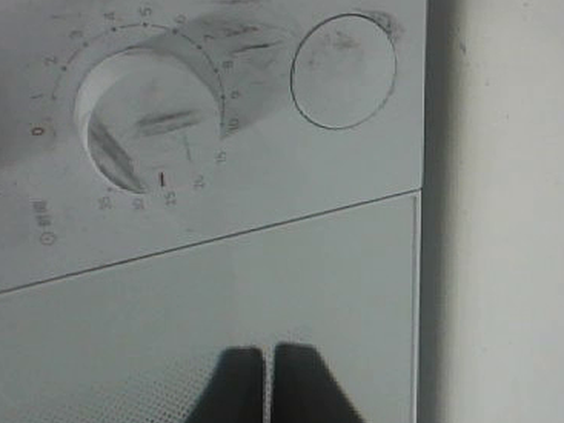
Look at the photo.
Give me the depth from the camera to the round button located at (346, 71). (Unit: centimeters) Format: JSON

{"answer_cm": 23.4}

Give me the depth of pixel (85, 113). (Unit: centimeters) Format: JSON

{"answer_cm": 19.7}

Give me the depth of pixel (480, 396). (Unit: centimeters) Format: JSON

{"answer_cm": 29.1}

